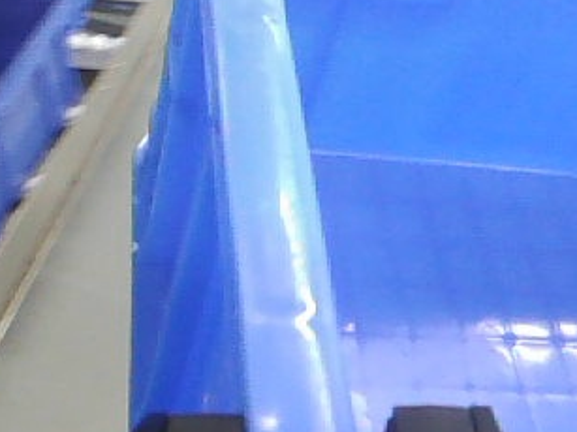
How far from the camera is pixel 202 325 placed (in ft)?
0.64

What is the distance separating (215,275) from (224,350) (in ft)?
0.12

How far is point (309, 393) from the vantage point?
4.49 inches

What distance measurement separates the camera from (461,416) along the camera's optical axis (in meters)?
0.10

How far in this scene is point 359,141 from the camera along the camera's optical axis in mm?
377

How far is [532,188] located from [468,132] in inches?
1.46

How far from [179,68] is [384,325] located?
130 millimetres

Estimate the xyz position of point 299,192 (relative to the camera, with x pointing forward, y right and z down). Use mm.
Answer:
(144, 2, -4)

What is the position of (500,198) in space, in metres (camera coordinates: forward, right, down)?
(0.383, 0.088, -0.008)

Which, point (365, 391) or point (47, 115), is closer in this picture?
point (365, 391)

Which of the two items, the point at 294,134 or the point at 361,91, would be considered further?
the point at 361,91

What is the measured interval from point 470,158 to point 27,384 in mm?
914

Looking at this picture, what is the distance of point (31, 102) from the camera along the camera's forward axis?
3.703 ft

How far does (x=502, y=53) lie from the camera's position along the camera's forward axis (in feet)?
1.15

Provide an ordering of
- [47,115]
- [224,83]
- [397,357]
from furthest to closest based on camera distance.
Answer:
[47,115] → [397,357] → [224,83]

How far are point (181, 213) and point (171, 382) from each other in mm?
43

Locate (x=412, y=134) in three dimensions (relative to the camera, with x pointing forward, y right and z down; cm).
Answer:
(39.3, 5.3, -3.5)

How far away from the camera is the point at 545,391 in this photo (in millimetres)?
347

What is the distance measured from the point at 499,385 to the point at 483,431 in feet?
0.81

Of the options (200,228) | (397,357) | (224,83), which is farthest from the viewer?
(397,357)

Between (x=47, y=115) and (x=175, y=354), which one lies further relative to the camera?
(x=47, y=115)

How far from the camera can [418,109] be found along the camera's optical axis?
379mm

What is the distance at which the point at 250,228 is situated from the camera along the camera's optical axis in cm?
13.1
